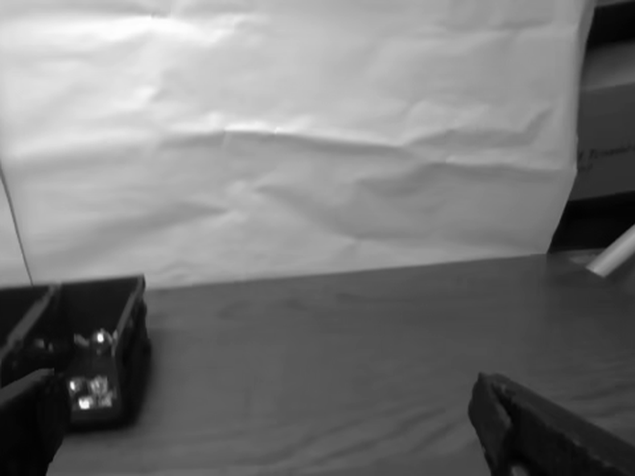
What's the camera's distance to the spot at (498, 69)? 606 millimeters
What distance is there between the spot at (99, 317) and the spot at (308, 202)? 308 millimeters
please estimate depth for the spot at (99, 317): 477 millimeters
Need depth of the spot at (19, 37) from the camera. 477 millimeters
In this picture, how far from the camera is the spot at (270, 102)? 557 millimeters
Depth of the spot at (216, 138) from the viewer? 554 millimeters
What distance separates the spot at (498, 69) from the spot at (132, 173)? 506 millimeters
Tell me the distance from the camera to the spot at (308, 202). 611 millimeters
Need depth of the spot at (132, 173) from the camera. 548 millimeters
